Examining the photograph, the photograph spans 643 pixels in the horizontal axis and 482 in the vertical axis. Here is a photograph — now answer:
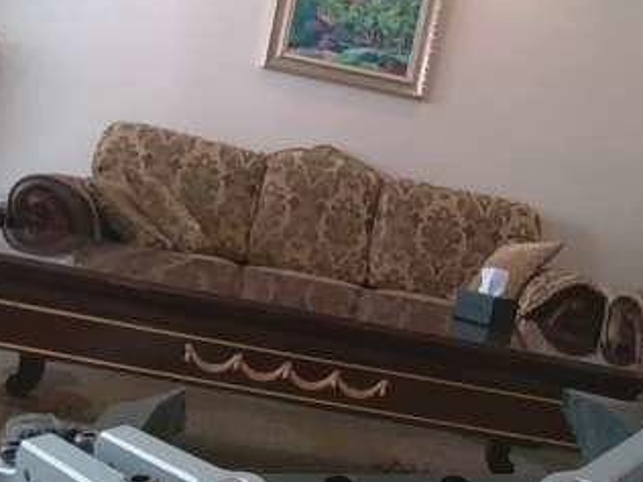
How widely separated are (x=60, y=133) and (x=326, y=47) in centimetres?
134.7

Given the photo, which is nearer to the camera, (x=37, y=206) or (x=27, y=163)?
(x=37, y=206)

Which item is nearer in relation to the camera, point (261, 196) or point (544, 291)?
point (544, 291)

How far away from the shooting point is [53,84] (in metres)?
3.82

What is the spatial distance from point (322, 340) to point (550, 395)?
0.53m

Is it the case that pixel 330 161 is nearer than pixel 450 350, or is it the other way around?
pixel 450 350

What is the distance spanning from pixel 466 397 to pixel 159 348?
69.3 centimetres

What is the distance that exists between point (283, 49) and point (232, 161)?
0.66 m

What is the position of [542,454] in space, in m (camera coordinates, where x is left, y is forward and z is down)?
(-0.754, 2.711, 0.728)

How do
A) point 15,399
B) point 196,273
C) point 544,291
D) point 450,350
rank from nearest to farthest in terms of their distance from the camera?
point 450,350
point 196,273
point 15,399
point 544,291

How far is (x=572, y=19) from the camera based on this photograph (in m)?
3.89

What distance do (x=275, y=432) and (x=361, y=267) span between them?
1.14 metres

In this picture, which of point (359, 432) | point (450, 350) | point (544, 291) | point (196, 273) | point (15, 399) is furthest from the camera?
point (544, 291)

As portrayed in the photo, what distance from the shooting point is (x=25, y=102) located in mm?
3822

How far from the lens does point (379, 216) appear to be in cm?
360.0

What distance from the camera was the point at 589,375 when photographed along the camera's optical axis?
5.841ft

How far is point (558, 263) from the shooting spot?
3911 millimetres

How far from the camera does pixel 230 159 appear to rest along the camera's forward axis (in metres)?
3.59

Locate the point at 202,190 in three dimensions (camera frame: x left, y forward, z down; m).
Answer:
(0.524, 3.541, -0.227)

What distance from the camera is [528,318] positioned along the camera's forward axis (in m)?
3.00

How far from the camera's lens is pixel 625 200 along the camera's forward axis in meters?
3.93

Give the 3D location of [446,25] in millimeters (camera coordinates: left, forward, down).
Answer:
(-615, 3872, -1060)

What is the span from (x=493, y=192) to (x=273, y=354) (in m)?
2.39
